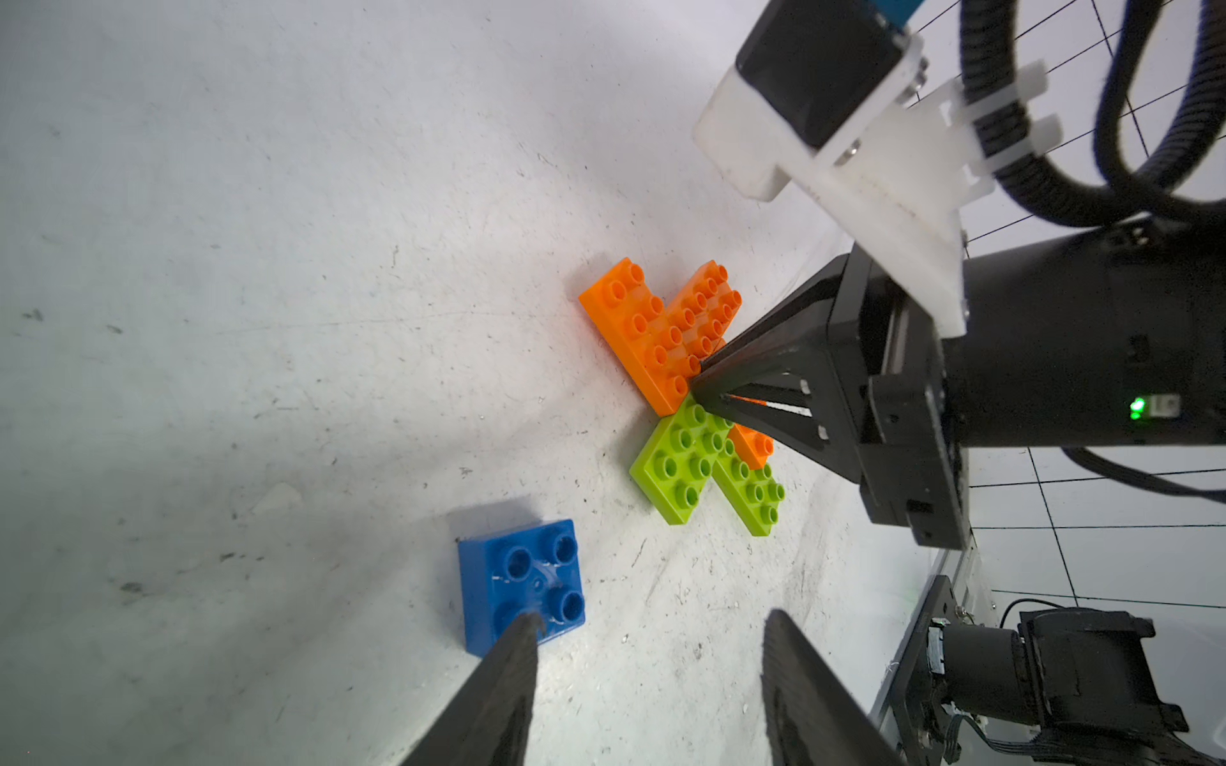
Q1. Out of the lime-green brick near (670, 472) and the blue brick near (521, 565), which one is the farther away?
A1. The lime-green brick

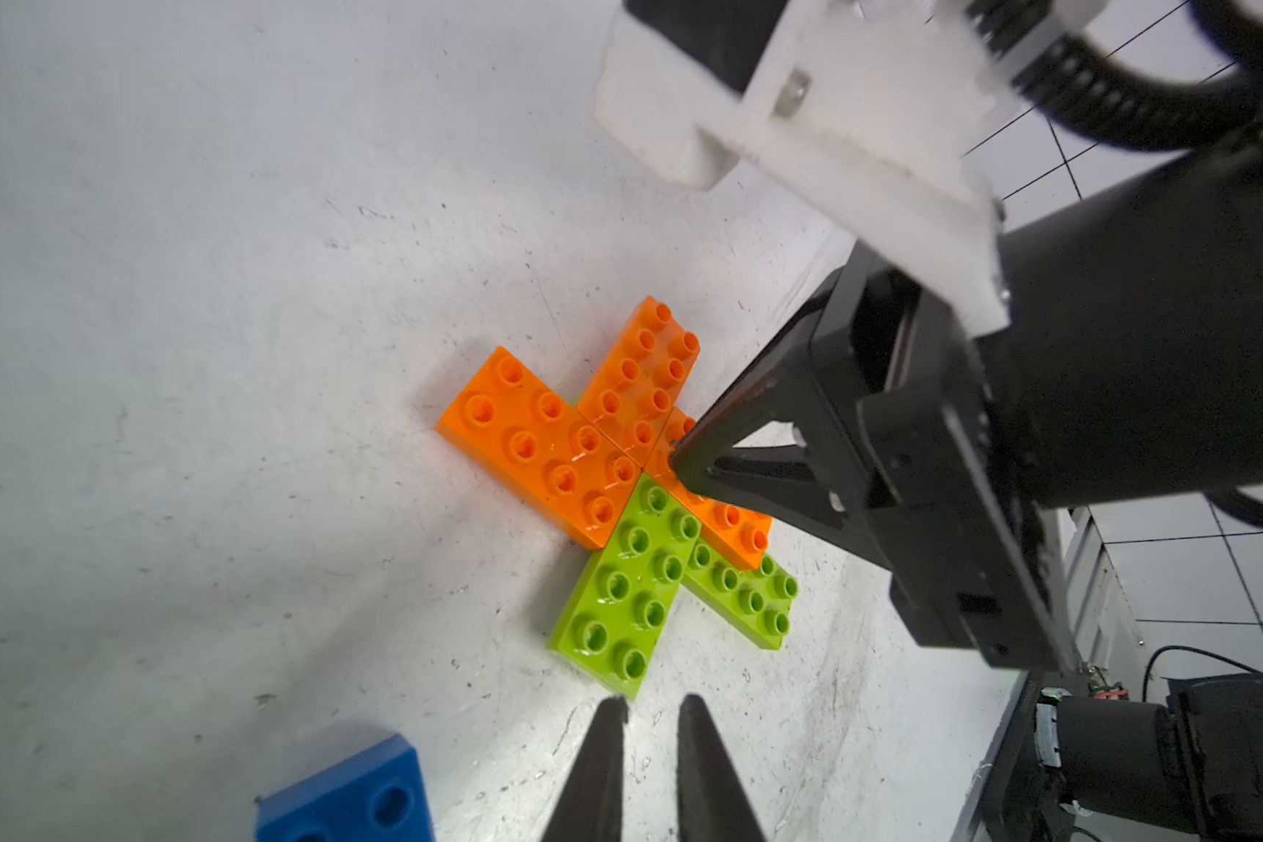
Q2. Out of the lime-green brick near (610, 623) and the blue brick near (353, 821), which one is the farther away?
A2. The lime-green brick

